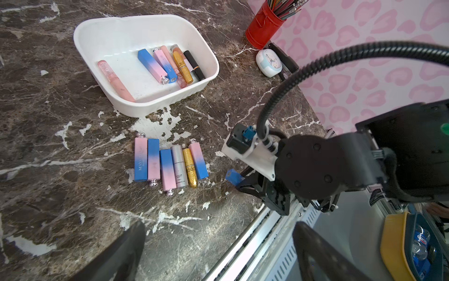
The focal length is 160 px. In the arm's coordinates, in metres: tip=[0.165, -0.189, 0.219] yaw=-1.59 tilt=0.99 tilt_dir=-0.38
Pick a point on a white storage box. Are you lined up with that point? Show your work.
White storage box: at (110, 39)
Where the gripper would land if lowered straight down: (158, 221)
Error right in the picture ≈ -0.140 m
Error up in the picture ≈ 0.291 m
Picture right, in the arm's axes = (cos(yaw), sin(yaw)) = (cos(-1.59), sin(-1.59)) = (-0.019, -1.000)
Picture up, in the arm's axes = (-sin(yaw), cos(yaw)) = (1.000, -0.019)
Move = error right × picture right + error up × picture up = -0.140 × (-0.019, -1.000) + 0.291 × (1.000, -0.019) = (0.294, 0.134) m
New position = tip + move = (0.165, -0.189) + (0.294, 0.134) = (0.459, -0.055) m
Distance to move = √(0.294² + 0.134²) = 0.323 m
Lined up (within 0.02 m)? 0.323 ≥ 0.02, so no
